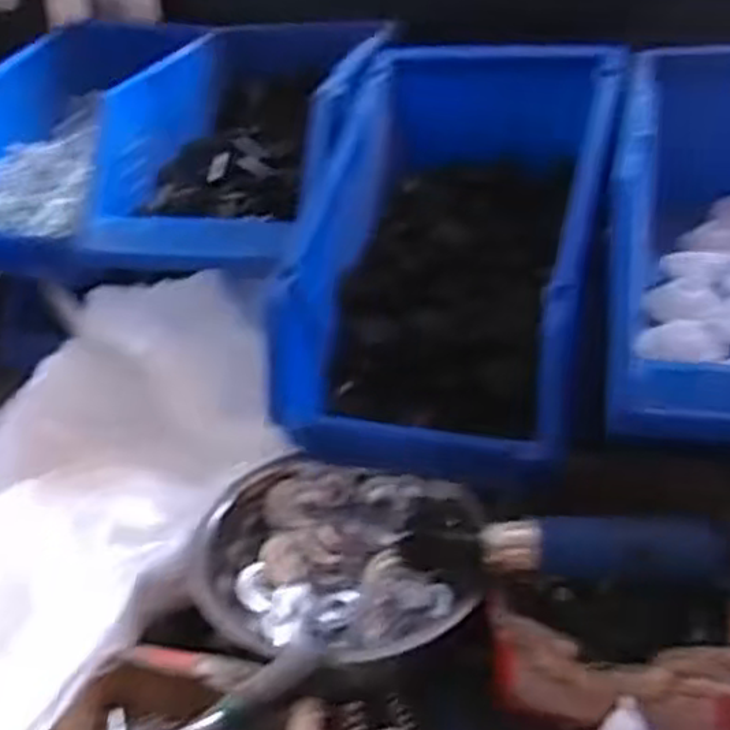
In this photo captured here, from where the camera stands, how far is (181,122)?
0.811 meters

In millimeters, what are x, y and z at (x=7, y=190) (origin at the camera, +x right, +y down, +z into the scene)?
(-357, -174, 894)

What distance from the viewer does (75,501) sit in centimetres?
71.0

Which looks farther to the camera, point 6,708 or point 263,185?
point 263,185

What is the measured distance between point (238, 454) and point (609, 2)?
2.133ft

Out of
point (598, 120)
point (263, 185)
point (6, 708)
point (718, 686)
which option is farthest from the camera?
point (263, 185)

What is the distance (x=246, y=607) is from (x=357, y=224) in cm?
29.8

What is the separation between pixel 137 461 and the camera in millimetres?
736

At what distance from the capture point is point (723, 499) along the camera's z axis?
60.7cm

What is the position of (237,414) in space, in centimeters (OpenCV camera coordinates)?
(-10.3, 4.0, 73.6)

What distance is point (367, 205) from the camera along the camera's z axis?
722 mm

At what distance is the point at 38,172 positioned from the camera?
925 mm

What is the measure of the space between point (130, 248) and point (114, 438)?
15.8cm

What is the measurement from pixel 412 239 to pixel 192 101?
261 mm

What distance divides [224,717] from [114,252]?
1.180 ft

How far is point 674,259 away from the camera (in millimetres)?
661

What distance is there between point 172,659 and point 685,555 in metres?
0.292

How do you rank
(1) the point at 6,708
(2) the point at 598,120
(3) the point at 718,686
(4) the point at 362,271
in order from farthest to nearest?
(4) the point at 362,271 → (2) the point at 598,120 → (1) the point at 6,708 → (3) the point at 718,686

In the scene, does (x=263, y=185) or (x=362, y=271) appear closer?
(x=362, y=271)

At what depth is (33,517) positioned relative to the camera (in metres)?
0.699

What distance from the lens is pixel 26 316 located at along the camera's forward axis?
889mm

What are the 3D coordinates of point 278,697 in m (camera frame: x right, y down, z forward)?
(-0.046, 0.174, 0.487)

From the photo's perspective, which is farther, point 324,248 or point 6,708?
point 324,248
